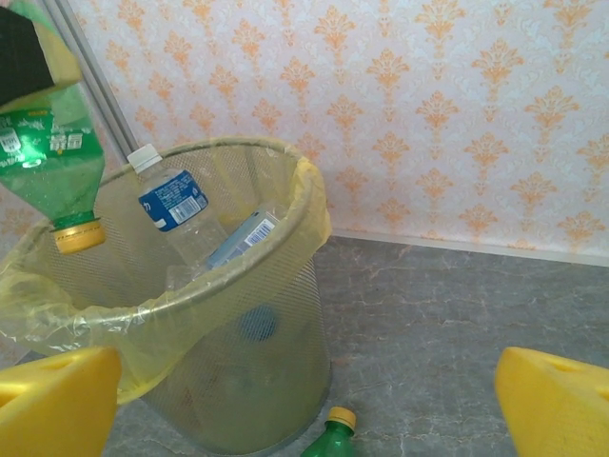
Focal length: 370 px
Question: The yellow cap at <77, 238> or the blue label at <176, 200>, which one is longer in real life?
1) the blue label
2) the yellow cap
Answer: 1

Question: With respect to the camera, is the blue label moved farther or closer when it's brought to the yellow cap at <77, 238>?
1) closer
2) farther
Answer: 1

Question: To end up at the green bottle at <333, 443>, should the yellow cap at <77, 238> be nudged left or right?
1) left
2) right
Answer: 2

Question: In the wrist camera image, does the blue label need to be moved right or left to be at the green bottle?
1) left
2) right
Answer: 2

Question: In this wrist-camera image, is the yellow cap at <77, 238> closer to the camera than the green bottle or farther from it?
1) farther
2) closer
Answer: 2

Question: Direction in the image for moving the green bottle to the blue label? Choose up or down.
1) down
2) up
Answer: 2

